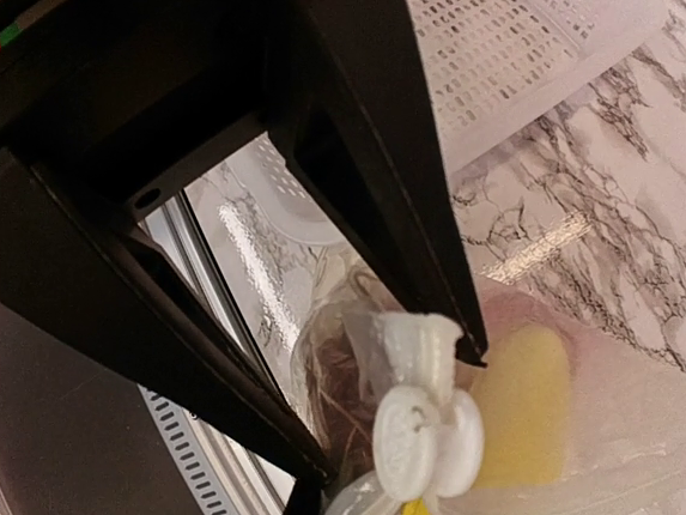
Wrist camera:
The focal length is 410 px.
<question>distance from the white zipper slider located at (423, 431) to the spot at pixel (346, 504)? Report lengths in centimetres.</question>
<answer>Best guess: 3.3 centimeters.</answer>
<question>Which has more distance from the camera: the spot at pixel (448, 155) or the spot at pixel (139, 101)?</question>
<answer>My answer is the spot at pixel (448, 155).</answer>
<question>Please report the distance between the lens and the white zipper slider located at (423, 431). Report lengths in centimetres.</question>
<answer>4.6 centimeters.</answer>
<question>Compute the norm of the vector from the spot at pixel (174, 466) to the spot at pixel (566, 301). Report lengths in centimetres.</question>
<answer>Roughly 38.5 centimeters.</answer>
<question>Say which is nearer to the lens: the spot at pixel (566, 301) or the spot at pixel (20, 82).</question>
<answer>It's the spot at pixel (20, 82).</answer>
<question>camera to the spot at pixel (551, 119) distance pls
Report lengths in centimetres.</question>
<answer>31.8 centimeters or so.</answer>
